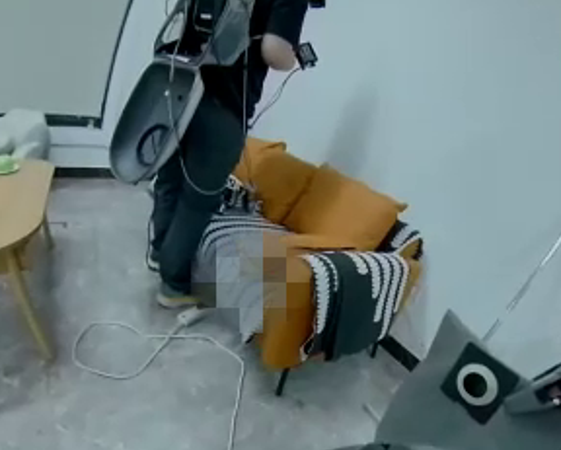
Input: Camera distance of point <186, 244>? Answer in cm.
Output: 130.9 cm.
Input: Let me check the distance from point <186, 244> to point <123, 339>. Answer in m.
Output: 0.454 m.
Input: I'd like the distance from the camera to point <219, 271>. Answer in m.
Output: 1.146 m.
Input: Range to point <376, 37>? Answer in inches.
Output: 61.2 in.
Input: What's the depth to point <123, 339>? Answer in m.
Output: 1.107 m.
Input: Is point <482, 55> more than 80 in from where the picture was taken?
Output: No.
